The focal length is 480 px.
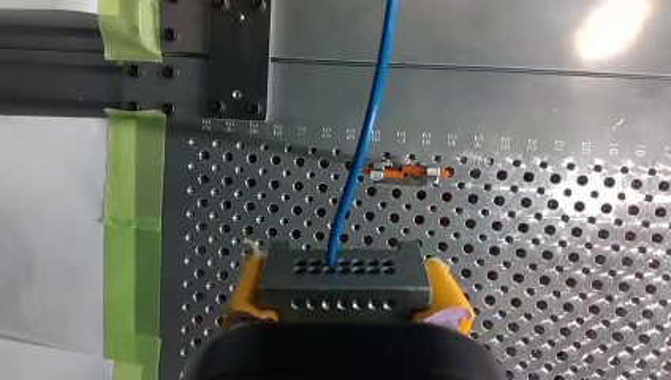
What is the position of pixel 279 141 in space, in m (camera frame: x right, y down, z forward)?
(-0.048, -0.050, 0.389)

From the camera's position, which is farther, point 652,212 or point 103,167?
point 103,167

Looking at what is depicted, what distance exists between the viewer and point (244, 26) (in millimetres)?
378

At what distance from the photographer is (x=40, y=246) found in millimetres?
418

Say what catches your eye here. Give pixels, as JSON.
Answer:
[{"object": "dark grey connector", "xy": [345, 281]}, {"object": "blue cable", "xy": [364, 133]}]

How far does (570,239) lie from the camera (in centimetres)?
37.3

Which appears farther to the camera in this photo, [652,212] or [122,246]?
[122,246]

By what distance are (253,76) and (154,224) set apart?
0.150 meters

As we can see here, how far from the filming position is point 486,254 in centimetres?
38.0

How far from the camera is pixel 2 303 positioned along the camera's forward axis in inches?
16.84

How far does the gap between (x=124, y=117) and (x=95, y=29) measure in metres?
0.079

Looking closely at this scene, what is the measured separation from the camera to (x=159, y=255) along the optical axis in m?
0.407

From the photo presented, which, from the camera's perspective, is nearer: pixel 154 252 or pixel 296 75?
pixel 296 75

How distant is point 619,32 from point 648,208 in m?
0.134

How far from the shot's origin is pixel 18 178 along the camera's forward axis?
41.5 centimetres

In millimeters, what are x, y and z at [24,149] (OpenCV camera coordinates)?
(-270, -46, 412)

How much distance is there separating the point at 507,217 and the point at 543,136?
6.8cm

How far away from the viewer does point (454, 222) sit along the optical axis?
1.247 feet
